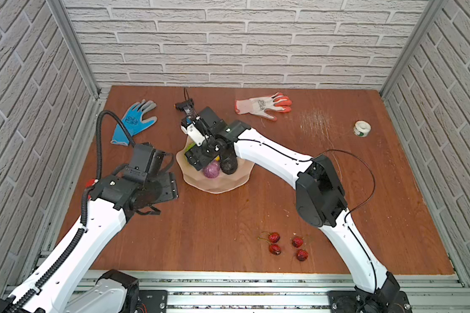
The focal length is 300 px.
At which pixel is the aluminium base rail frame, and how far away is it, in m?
(232, 311), 0.755 m
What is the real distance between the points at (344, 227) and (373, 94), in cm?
80.4
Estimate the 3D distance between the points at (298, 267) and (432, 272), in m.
0.36
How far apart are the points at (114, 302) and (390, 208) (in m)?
0.81
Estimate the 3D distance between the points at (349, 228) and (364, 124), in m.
0.59
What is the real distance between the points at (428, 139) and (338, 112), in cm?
31.1
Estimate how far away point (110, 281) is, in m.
0.65
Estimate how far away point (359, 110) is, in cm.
119.7
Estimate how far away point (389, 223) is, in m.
0.91
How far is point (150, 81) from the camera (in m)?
1.25
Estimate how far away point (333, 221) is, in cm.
61.1
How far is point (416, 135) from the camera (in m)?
1.09
